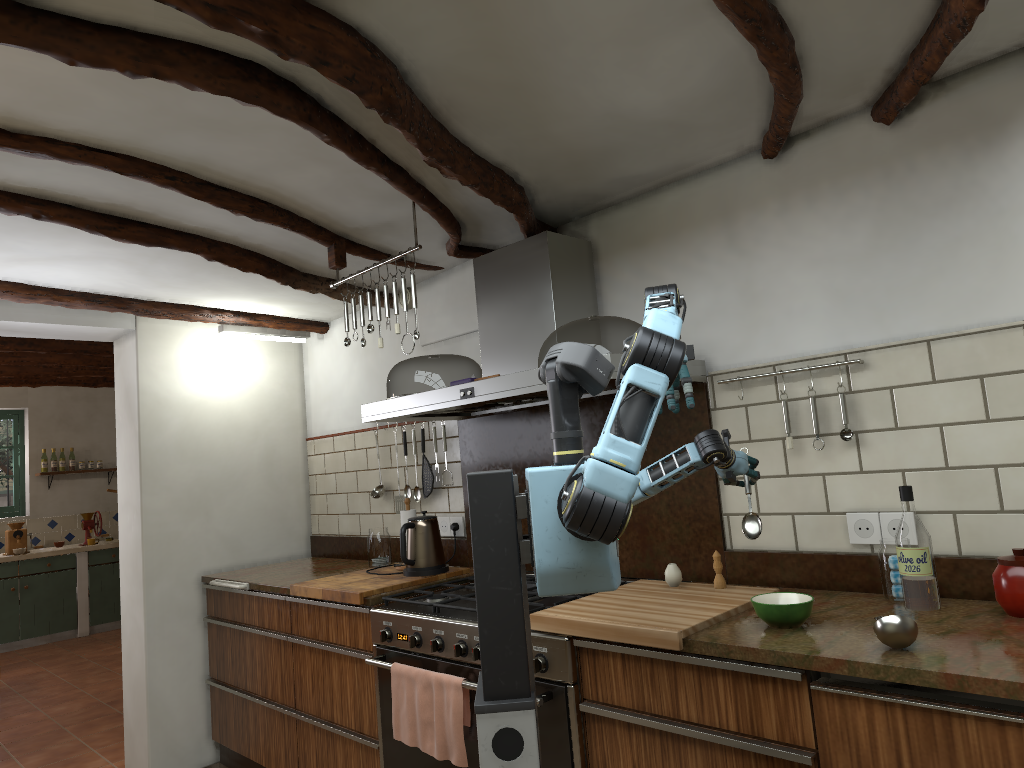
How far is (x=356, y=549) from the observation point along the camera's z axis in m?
3.625

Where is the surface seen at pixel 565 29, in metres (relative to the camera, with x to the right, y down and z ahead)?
(0.115, -0.762, 1.532)

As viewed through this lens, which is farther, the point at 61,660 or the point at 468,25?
the point at 61,660

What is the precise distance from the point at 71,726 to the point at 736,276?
4.519 meters

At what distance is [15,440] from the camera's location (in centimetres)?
737.3

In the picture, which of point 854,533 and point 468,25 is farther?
point 854,533

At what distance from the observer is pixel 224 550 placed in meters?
3.615

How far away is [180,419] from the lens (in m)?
3.551

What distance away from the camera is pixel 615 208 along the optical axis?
99.68 inches

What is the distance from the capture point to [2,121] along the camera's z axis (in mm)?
1771

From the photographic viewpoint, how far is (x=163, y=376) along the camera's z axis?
11.554 feet

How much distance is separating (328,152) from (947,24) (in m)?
1.532

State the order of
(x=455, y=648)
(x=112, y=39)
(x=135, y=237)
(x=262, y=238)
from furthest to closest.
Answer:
(x=262, y=238)
(x=135, y=237)
(x=455, y=648)
(x=112, y=39)

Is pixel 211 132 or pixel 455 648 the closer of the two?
pixel 211 132

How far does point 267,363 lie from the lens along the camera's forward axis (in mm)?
3918

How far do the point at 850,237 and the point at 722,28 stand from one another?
2.383 ft

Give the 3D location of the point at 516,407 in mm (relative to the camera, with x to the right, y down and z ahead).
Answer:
(17, 90, 2724)

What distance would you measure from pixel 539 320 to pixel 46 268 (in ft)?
6.363

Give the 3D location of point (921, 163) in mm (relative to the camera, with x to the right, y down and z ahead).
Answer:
(1058, -570, 1843)

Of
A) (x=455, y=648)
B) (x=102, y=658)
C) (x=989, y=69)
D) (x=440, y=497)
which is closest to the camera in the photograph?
(x=989, y=69)

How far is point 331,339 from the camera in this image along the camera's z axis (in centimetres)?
386.3

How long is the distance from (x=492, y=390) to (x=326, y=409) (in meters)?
1.907

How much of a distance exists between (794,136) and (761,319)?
53.7 cm
